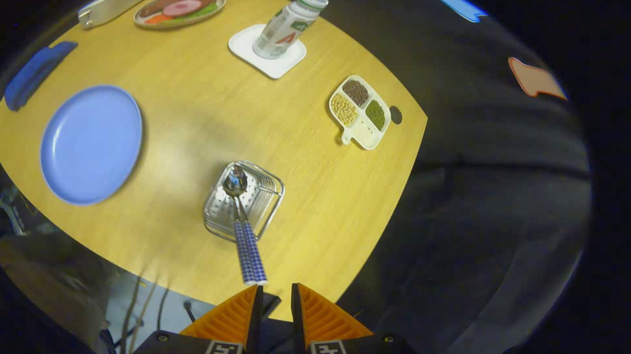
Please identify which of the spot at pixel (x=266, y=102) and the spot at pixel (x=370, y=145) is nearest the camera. The closer one is the spot at pixel (x=266, y=102).
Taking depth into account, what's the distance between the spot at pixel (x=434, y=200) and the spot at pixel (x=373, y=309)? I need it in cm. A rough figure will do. Estimated: 53 centimeters.
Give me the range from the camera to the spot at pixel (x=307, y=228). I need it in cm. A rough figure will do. Depth: 40 centimeters.
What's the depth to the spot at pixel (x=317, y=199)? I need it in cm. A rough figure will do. It's roughly 41 centimeters from the lens.
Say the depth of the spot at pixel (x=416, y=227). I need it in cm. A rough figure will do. The camera is 71 centimeters from the spot at pixel (x=416, y=227).
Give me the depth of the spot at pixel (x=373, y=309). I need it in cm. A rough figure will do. 66 centimeters or so.
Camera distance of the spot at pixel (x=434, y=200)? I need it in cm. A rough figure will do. It's about 69 centimeters away.
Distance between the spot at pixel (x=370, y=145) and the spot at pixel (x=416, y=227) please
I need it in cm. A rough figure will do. It comes to 46 centimeters.
